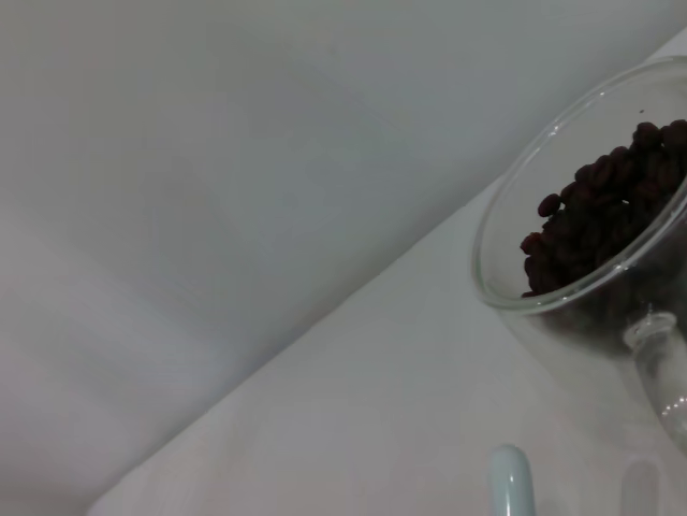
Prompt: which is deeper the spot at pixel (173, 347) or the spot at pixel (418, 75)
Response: The spot at pixel (173, 347)

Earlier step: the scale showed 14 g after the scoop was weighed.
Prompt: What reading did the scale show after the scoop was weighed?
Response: 14 g

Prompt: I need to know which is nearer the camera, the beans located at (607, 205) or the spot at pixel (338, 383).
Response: The beans located at (607, 205)

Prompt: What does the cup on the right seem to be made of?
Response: It seems to be made of clear glass.

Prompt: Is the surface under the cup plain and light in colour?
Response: Yes, it is.

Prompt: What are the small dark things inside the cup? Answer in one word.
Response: Beans

